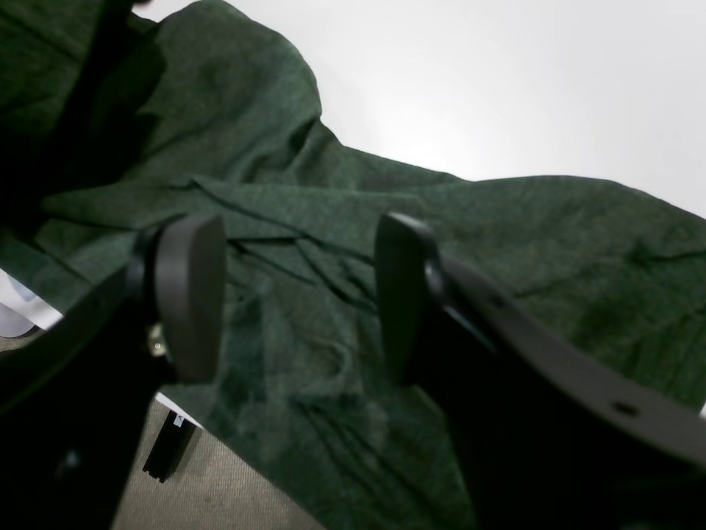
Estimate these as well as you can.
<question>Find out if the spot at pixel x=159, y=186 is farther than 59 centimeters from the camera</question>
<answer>No</answer>
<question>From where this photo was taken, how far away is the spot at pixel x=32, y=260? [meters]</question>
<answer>Approximately 0.242 meters</answer>
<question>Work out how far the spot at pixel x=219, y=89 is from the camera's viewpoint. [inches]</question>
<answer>Approximately 9.8 inches</answer>
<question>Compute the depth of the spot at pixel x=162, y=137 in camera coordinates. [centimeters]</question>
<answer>Approximately 25.1 centimeters</answer>
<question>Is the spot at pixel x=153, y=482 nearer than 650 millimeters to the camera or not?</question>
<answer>No</answer>
